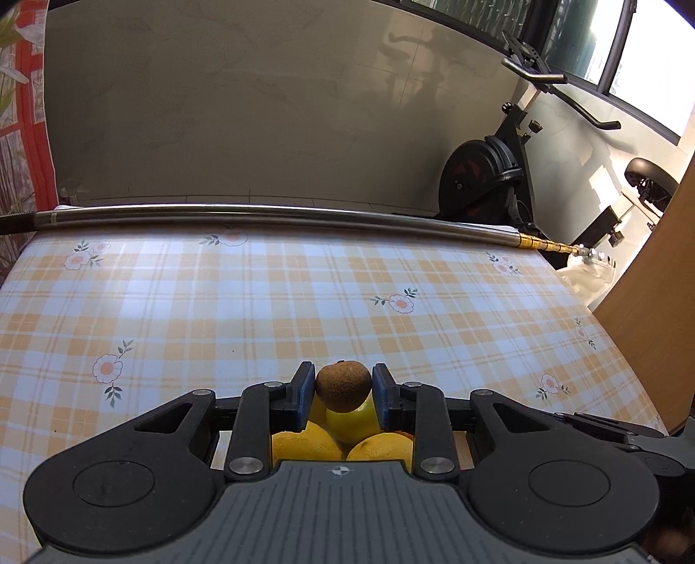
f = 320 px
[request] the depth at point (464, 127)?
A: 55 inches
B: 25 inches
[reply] A
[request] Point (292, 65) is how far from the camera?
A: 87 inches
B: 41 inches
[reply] B
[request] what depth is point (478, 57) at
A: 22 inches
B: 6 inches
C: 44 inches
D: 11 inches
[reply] C
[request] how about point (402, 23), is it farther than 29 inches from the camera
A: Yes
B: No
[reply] A
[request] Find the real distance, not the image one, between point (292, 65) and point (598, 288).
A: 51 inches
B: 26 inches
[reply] A
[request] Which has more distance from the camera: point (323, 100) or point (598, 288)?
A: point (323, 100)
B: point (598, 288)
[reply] A
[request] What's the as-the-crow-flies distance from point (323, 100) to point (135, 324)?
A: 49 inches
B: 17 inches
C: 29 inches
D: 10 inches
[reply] A
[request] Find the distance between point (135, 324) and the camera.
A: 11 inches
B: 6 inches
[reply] A
